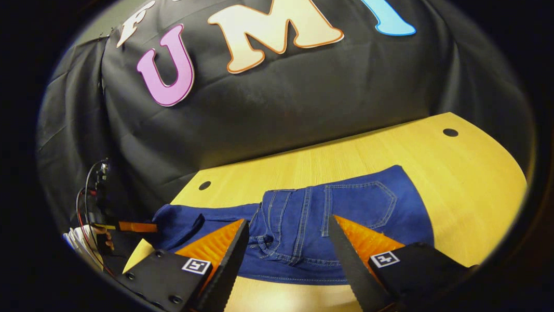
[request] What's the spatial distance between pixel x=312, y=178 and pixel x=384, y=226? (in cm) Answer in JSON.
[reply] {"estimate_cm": 25}
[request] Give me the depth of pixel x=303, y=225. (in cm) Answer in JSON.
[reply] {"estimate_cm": 26}
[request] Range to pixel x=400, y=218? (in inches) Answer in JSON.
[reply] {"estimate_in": 7}
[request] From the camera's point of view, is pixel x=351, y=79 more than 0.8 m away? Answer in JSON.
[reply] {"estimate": false}
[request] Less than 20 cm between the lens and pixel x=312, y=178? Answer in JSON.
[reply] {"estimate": false}
